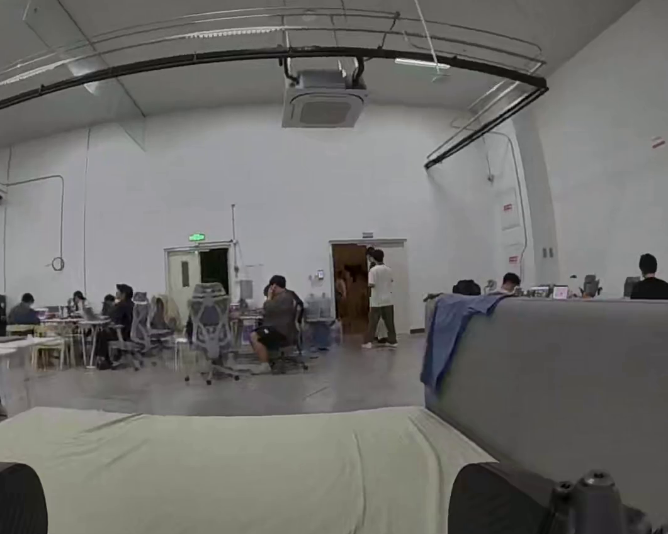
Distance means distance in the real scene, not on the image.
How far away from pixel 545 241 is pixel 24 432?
28.466 feet

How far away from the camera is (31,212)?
644.7cm

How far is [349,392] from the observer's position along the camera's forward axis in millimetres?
3704

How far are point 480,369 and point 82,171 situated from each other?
8.877 meters

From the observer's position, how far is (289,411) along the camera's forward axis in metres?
3.080

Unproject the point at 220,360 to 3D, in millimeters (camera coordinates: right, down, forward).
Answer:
(-1417, 1193, 4254)

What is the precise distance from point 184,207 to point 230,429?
6.788 metres

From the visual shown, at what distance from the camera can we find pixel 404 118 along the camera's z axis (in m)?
8.180

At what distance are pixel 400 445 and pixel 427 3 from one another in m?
5.749

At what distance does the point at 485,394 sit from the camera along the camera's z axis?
3.657 ft

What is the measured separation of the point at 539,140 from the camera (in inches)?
288.75

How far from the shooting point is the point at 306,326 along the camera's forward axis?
20.714 ft

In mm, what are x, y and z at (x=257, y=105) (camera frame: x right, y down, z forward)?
(-1609, -3762, 7638)

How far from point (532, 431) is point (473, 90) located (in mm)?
8202

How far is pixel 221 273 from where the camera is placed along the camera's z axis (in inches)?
286.22

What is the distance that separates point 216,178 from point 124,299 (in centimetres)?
377.9

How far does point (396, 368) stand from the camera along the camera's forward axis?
475.4cm

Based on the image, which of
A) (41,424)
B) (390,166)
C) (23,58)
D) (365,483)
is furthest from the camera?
(390,166)

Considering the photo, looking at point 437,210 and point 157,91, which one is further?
point 437,210

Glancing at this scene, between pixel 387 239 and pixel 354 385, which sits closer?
pixel 354 385

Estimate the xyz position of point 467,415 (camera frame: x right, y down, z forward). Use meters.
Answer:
(0.513, 0.523, 1.205)

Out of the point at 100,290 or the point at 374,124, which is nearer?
the point at 100,290

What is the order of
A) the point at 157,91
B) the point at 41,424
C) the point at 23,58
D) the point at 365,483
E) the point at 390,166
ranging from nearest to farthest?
the point at 365,483, the point at 41,424, the point at 23,58, the point at 157,91, the point at 390,166
